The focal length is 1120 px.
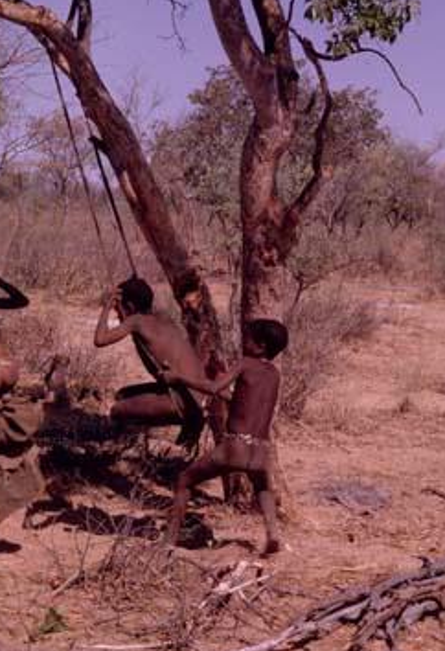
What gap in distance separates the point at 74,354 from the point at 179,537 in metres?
5.28

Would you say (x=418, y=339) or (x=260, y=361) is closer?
(x=260, y=361)

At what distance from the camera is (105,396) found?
36.6ft

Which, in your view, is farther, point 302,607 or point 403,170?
point 403,170

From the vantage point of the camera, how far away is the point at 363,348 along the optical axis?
51.4 ft

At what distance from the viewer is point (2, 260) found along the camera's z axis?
1871cm

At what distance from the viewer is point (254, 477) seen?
6.45 metres

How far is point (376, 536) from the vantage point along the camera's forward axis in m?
7.24

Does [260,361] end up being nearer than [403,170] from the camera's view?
Yes

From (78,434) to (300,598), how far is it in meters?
3.58

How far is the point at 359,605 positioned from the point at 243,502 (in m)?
1.99

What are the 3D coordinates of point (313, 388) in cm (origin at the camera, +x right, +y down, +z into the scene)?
(92, 64, 1139)

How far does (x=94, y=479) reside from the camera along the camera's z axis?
8292 mm

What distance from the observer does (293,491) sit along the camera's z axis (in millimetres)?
8139

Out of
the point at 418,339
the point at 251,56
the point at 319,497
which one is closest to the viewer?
the point at 251,56

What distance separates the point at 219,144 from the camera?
22.5 meters

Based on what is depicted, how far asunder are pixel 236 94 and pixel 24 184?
5471mm

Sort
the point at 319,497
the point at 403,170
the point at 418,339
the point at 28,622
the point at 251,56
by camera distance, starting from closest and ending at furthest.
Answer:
the point at 28,622, the point at 251,56, the point at 319,497, the point at 418,339, the point at 403,170

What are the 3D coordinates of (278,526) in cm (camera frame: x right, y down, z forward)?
(35, 127, 718)

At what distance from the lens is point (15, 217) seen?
2078 centimetres

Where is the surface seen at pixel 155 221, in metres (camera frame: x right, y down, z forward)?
(-0.44, -0.68, 7.24)

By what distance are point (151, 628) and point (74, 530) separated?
173 cm

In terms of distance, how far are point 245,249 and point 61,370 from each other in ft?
7.48
